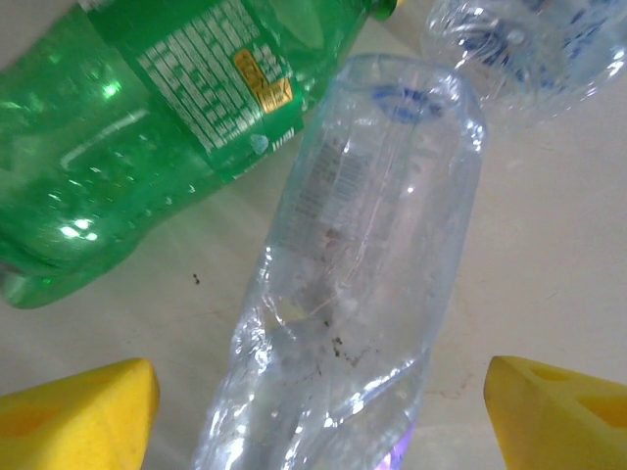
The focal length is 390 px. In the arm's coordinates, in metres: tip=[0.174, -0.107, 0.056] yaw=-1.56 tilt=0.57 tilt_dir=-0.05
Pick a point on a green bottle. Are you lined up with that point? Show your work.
Green bottle: at (127, 127)
Going straight down, the gripper lands at: (315, 347)
Error right in the image: about -0.045 m
Error up in the image: about 0.060 m
Image right, in the arm's axes = (cos(yaw), sin(yaw)) = (cos(-1.56), sin(-1.56)) = (0.011, -1.000)
Image up, in the arm's axes = (-sin(yaw), cos(yaw)) = (1.000, 0.011)
Move = error right * image right + error up * image up = -0.045 * (0.011, -1.000) + 0.060 * (1.000, 0.011) = (0.060, 0.046) m
Target = tip + move = (0.174, -0.107) + (0.060, 0.046) = (0.234, -0.061) m
Distance to move = sqrt(0.060^2 + 0.046^2) = 0.076 m
Lined up (within 0.02 m)? 0.076 >= 0.02, so no
